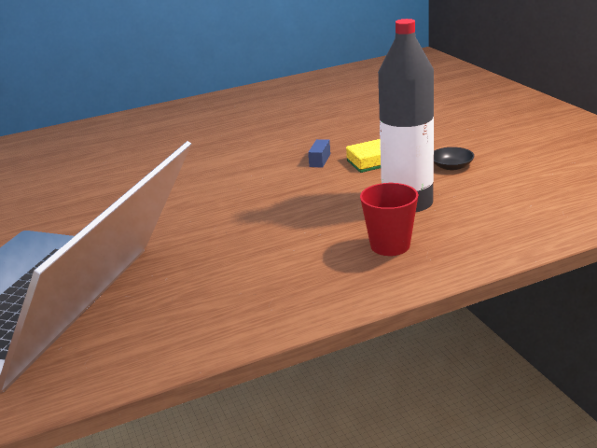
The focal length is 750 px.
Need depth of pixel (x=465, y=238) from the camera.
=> 117 cm.
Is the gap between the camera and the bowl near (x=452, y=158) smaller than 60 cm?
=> No.
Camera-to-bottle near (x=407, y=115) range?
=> 118 cm.
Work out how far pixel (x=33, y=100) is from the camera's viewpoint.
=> 175 cm.
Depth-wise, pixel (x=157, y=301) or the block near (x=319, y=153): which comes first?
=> Pixel (x=157, y=301).
